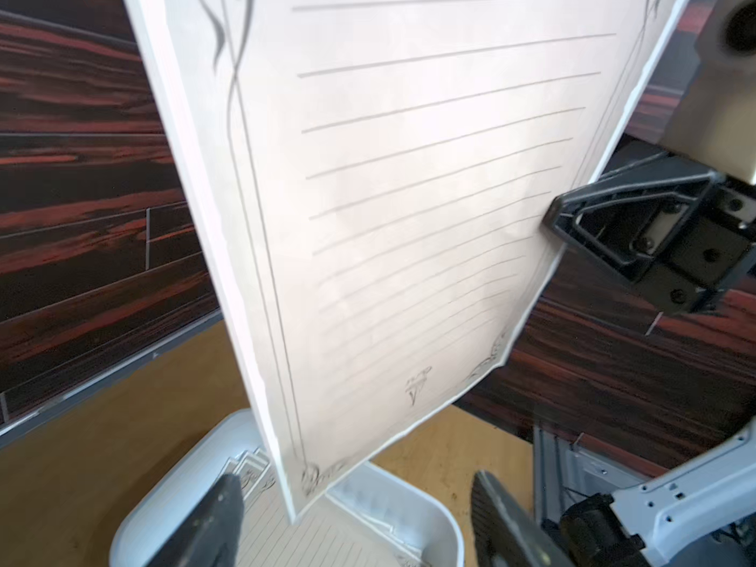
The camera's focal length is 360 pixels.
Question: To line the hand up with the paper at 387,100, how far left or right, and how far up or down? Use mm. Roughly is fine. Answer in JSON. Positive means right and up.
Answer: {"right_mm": 11, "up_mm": 85}

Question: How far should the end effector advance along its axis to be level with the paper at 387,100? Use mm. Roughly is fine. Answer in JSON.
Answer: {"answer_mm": 51}

